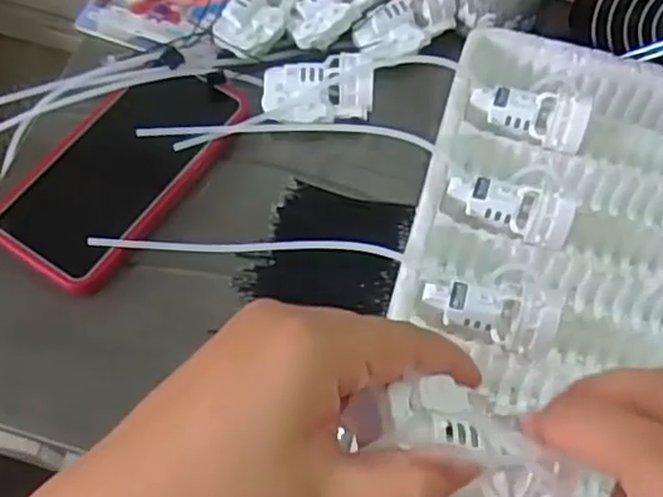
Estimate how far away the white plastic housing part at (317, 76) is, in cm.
43.9
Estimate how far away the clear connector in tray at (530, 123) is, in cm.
41.3
